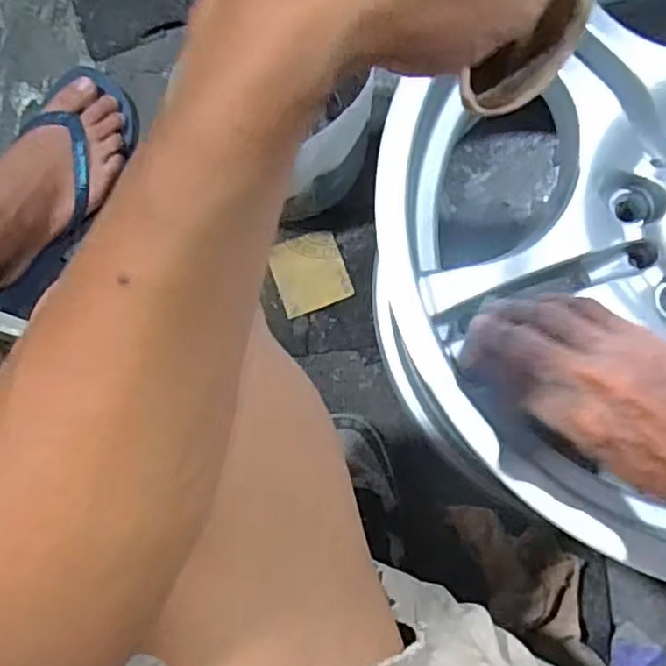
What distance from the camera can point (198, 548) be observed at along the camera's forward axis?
23.3 cm

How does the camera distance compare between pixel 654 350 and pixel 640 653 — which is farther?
pixel 640 653

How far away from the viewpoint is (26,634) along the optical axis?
196mm

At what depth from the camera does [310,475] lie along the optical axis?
11.06 inches

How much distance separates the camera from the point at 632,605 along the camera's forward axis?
605 mm

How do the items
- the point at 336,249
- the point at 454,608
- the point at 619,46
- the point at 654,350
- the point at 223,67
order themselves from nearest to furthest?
the point at 223,67, the point at 654,350, the point at 454,608, the point at 619,46, the point at 336,249

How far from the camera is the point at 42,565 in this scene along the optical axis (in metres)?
0.191

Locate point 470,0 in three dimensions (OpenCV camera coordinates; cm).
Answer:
(3.9, -9.4, 19.0)

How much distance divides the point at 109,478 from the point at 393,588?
0.261 metres

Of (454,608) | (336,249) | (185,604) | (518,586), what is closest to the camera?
(185,604)

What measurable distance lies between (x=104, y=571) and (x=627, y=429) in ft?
0.853

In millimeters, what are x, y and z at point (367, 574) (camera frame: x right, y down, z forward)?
(17, 117, 328)

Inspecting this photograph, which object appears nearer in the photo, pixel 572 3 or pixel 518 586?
pixel 572 3

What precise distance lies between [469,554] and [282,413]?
0.407 metres

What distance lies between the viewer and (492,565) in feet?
1.927

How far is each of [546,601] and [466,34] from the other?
19.61 inches

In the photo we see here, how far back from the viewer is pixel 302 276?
2.154ft

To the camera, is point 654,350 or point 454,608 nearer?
point 654,350

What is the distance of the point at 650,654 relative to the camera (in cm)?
59.8

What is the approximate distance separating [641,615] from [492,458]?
336 mm

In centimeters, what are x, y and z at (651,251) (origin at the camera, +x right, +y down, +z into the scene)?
(21.3, -5.4, 45.1)

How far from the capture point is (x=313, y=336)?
2.154 feet

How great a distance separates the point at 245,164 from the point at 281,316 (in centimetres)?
48.0
